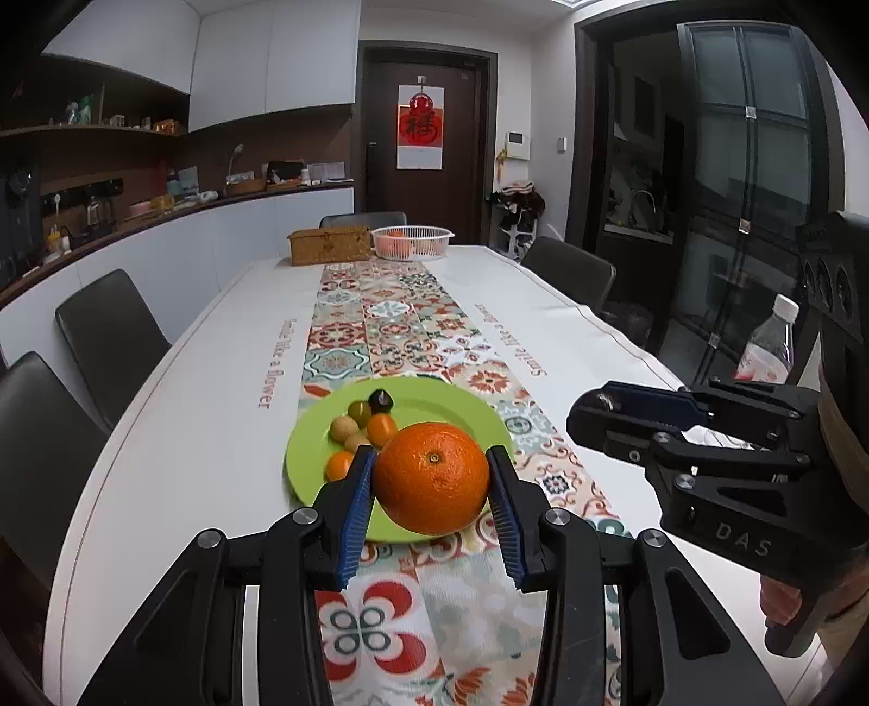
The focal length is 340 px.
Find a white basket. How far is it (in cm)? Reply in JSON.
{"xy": [421, 241], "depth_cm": 92.5}
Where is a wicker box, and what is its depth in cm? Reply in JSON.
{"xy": [339, 244], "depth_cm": 92.9}
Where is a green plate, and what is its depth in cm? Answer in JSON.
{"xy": [421, 398], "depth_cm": 37.9}
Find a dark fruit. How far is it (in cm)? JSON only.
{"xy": [381, 403], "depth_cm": 35.1}
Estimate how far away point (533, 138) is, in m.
1.86
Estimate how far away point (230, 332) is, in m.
0.55
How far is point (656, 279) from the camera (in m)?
2.10
